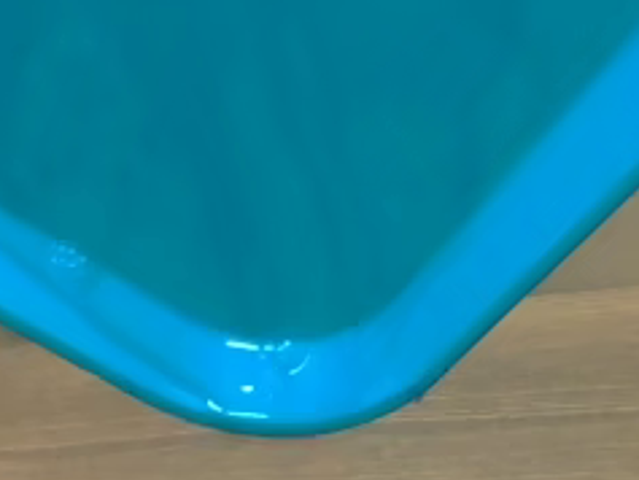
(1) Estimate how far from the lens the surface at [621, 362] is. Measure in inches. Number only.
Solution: 20.1
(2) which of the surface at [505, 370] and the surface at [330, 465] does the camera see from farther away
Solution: surface at [505, 370]
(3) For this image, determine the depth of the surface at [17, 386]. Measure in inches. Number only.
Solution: 23.5
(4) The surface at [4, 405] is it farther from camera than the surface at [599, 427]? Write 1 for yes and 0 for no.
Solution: 1
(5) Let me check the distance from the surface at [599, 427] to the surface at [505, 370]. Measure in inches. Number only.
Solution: 3.3
